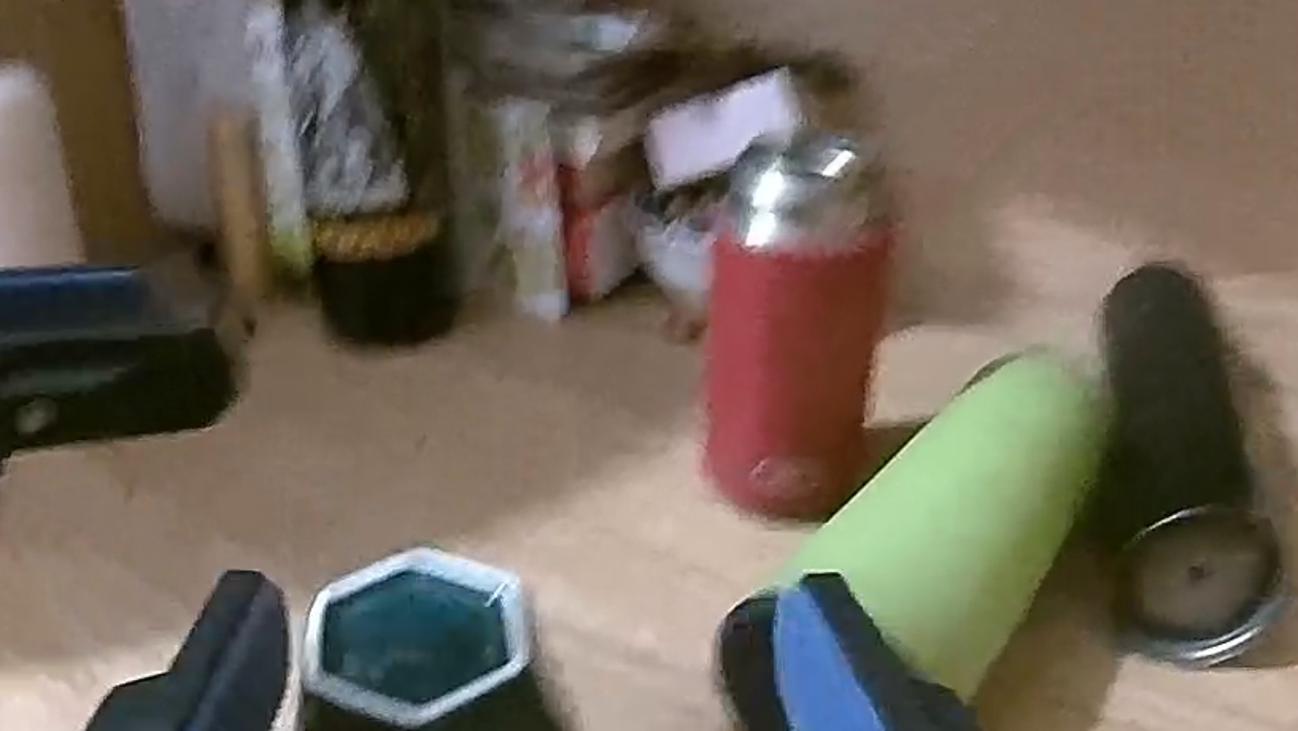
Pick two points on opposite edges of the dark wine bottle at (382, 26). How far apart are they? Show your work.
Physical size: about 6.8 cm
Edge pixels: (284, 38), (441, 20)
Size in the image = sqrt((441 - 284)^2 + (38 - 20)^2) = 158 px
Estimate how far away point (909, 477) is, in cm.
26.4
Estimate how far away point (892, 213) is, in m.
0.480
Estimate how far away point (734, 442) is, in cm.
33.3
